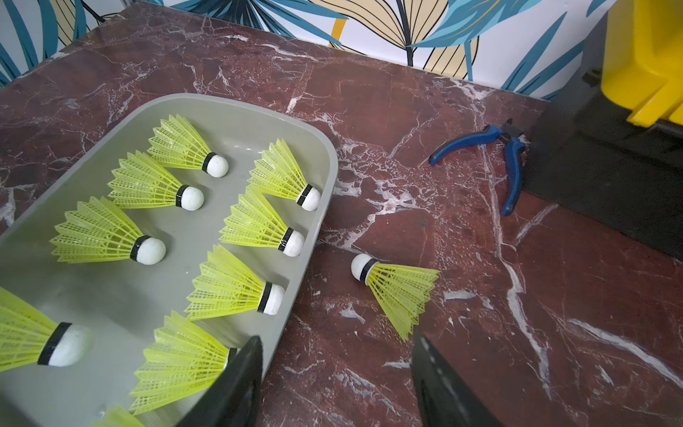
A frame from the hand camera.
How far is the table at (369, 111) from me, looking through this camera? 37.4 centimetres
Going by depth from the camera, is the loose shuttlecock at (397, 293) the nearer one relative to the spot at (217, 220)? Yep
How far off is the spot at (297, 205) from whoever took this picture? 29.0 centimetres
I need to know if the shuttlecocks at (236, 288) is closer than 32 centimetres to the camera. Yep
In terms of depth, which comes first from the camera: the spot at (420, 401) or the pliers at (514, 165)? The spot at (420, 401)
